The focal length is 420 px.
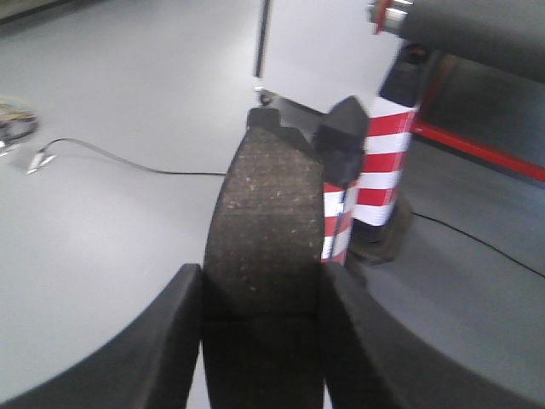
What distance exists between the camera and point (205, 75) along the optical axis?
84.01 inches

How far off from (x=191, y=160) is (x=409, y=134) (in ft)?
2.77

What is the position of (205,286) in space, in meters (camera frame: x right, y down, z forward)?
(-0.017, 0.030, 0.125)

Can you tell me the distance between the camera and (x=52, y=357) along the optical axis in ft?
3.53

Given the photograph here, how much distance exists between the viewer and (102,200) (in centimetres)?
147.4

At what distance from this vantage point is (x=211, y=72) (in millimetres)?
2159

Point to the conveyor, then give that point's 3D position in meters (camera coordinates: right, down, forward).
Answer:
(476, 30), at (0.464, -0.336, 0.913)

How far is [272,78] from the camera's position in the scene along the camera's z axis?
6.075 feet

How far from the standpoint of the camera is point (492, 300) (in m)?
1.32

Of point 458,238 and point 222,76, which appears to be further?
point 222,76

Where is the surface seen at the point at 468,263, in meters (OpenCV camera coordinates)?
(0.692, 0.262, 1.413)

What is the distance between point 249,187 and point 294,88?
1.75m

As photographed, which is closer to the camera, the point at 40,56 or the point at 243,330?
the point at 243,330

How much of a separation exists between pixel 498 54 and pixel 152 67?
1661 millimetres

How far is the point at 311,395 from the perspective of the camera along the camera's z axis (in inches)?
4.94

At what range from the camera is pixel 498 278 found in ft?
4.53

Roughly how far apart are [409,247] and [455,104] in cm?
98.3

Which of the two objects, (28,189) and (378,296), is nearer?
(378,296)
